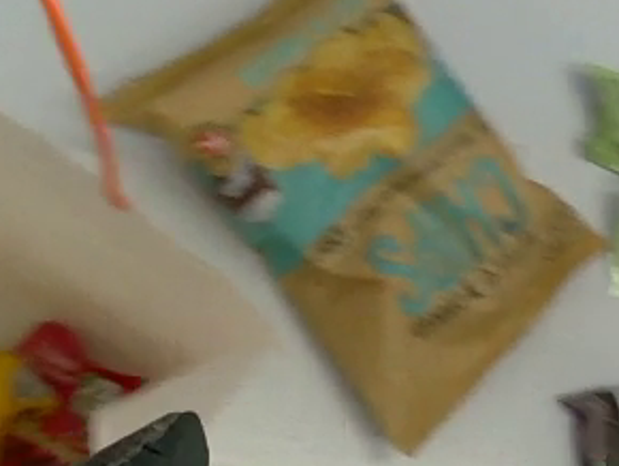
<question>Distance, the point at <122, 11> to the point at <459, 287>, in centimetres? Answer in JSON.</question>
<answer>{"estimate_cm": 28.1}</answer>
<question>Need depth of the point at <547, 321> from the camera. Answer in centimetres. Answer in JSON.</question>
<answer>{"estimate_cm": 57.1}</answer>
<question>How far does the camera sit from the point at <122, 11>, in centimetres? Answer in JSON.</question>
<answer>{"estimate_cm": 58.2}</answer>
